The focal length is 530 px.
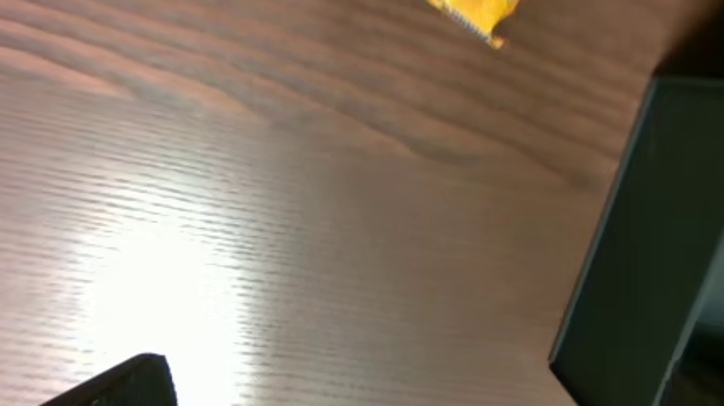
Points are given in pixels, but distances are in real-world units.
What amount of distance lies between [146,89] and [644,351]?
262 mm

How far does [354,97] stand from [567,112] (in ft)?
0.371

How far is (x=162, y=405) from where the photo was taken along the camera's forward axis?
9.8 centimetres

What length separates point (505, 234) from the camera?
0.288 meters

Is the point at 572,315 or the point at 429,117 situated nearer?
the point at 429,117

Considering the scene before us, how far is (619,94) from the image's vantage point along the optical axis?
0.273 metres

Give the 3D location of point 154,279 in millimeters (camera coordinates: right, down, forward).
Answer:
(-100, 37, 271)

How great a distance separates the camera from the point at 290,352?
29.2cm

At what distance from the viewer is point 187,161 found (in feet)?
0.840

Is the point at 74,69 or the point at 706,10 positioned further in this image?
the point at 706,10

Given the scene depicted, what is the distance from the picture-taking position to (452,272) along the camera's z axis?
0.291 metres

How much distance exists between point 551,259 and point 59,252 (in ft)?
0.824

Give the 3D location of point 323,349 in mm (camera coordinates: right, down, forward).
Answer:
(-20, 80, 294)

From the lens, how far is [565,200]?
0.287 meters

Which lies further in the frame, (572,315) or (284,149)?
(572,315)

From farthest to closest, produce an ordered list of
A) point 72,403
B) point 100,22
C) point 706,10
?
point 706,10 > point 100,22 > point 72,403

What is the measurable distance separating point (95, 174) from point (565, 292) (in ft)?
0.835

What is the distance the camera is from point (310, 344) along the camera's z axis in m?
0.292

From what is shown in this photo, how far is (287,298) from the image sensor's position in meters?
0.283

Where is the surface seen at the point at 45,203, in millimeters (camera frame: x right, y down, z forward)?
(-142, 0, 254)

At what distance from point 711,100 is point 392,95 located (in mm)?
152

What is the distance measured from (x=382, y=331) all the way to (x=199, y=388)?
101 millimetres

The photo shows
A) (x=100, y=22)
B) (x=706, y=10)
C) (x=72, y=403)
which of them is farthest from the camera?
(x=706, y=10)
